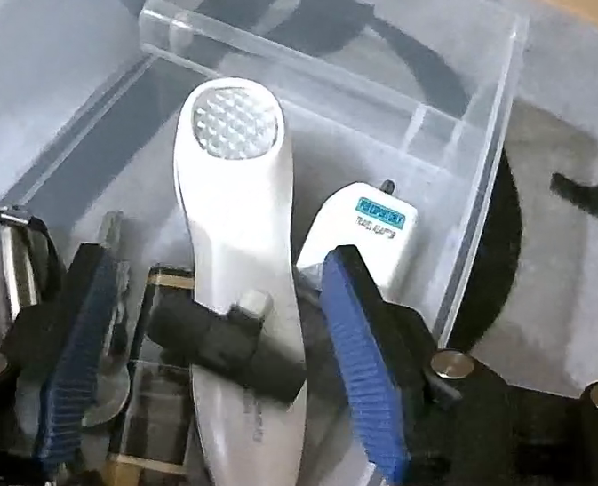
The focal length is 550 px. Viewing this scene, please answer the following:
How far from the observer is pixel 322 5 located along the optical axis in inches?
7.65

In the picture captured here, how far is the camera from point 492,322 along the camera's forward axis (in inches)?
7.63

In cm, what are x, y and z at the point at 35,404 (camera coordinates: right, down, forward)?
(-3.7, 2.6, 7.3)

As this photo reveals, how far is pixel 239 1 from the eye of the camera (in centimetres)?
20.7

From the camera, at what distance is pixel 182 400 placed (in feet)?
0.496

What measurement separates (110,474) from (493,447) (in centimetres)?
11.2

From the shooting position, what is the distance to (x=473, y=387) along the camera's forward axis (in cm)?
7.9

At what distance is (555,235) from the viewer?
0.709 ft

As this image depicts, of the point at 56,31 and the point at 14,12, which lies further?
the point at 56,31

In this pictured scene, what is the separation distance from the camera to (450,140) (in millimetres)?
215

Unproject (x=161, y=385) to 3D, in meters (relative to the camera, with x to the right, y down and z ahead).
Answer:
(-0.038, 0.042, 0.153)

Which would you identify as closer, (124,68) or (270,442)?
(270,442)

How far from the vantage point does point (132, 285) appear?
180 millimetres

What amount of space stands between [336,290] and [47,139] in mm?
149

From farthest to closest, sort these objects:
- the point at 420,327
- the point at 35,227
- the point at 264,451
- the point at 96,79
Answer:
the point at 96,79 → the point at 35,227 → the point at 264,451 → the point at 420,327

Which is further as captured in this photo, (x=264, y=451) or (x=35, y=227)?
(x=35, y=227)

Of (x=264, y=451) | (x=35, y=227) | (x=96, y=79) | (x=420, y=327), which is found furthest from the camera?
(x=96, y=79)

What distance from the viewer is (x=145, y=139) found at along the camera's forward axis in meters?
0.210

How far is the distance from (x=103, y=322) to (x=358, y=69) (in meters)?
0.154

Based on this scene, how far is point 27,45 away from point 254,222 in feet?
0.324

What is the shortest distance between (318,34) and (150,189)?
0.296ft

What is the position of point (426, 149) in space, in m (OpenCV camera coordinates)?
(0.053, -0.037, 0.221)

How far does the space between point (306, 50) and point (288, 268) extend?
101 millimetres
